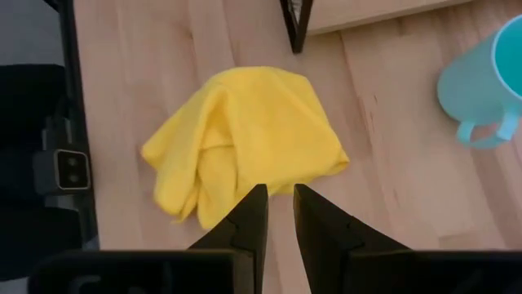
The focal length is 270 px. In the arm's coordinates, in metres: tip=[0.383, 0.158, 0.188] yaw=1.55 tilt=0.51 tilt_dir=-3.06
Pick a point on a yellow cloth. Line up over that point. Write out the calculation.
Yellow cloth: pixel (244, 140)
Going straight down, the gripper lands at: (278, 190)
Gap right in the picture: about -0.036 m
Gap up in the picture: about 0.051 m
Picture right, in the arm's axes = (cos(yaw), sin(yaw)) = (cos(1.55), sin(1.55)) = (0.021, 1.000)
Picture up, in the arm's axes = (-sin(yaw), cos(yaw)) = (-1.000, 0.021)
Move = gap right * picture right + gap up * picture up = -0.036 * (0.021, 1.000) + 0.051 * (-1.000, 0.021) = (-0.052, -0.035) m
New position = tip + move = (0.383, 0.158) + (-0.052, -0.035) = (0.331, 0.123) m
Length of the move = sqrt((-0.052)^2 + (-0.035)^2) = 0.063 m
Lined up already (within 0.02 m)? 0.063 >= 0.02, so no
